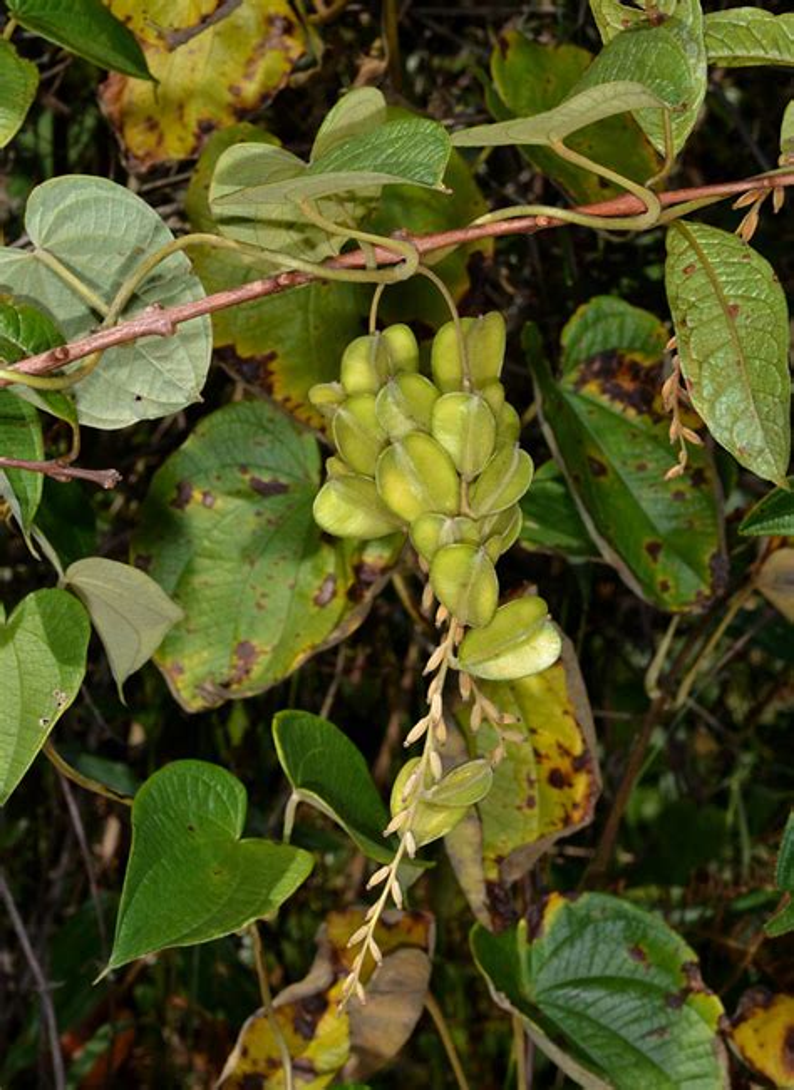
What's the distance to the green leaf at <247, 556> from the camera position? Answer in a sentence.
Its depth is about 0.60 m.
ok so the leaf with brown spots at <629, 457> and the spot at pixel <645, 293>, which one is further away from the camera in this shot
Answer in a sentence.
My answer is the spot at pixel <645, 293>.
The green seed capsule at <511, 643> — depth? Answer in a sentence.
It's roughly 0.46 m from the lens.
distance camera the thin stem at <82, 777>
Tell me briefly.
Looks like 0.54 m.
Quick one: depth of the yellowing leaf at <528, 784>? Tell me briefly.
0.59 m from the camera.
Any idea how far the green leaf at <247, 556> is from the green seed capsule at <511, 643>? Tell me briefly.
About 0.16 m apart.
